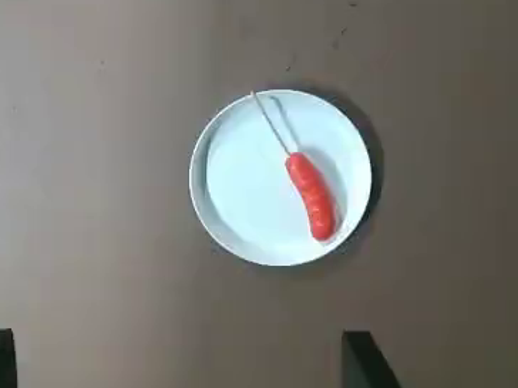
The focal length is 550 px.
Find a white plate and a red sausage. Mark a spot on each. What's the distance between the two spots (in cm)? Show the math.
White plate: pixel (246, 201), depth ≈ 57.8 cm
Red sausage: pixel (303, 172), depth ≈ 54.5 cm
Offset in the image plane ≈ 6.3 cm
Depth offset = 57.8 − 54.5 = 3.3 cm
Straight-line distance = √(offset in the image plane² + depth offset²) = √(6.3² + 3.3²) = 7.1 cm
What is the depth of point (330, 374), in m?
0.605
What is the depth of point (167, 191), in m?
0.587
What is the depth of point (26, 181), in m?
0.599
